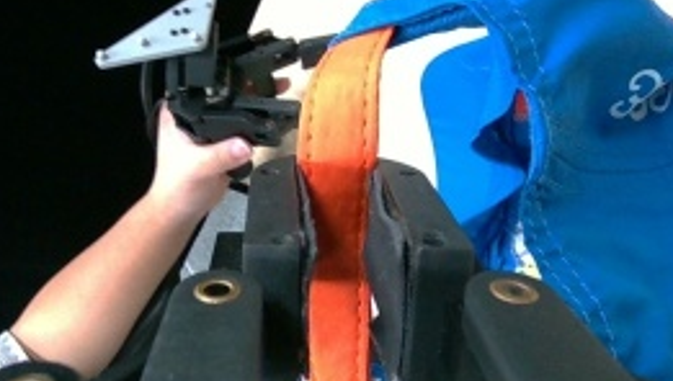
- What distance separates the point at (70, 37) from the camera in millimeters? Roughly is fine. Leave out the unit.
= 1116
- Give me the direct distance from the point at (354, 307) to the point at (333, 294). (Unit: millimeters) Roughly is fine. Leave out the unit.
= 5
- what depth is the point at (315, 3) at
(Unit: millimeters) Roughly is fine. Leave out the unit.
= 512
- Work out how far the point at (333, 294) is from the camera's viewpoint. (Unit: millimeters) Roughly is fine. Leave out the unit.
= 119
